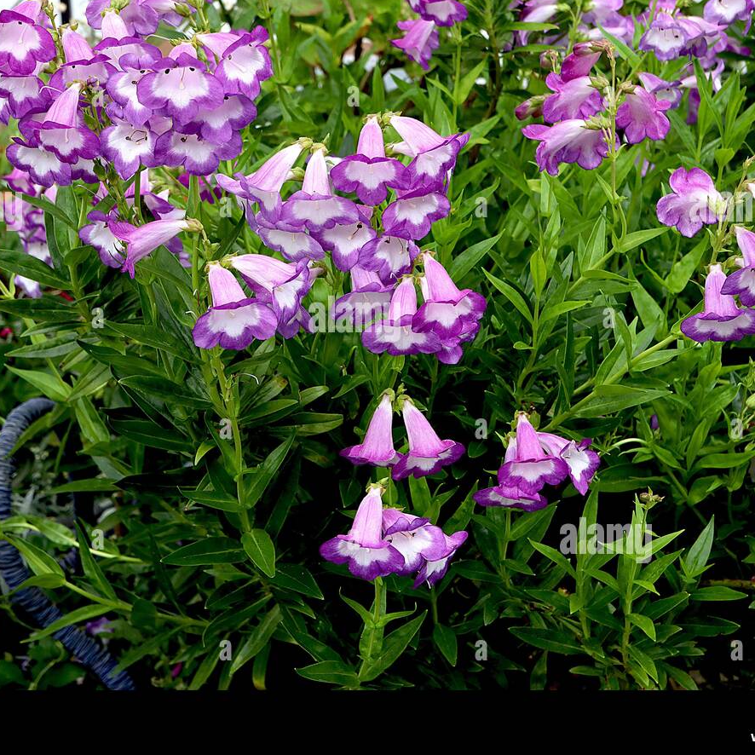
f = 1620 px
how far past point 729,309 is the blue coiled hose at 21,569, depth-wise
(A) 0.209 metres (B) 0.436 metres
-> A
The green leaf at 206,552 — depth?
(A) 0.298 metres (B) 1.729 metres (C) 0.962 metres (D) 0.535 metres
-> C
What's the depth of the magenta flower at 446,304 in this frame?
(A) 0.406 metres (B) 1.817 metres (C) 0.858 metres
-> C
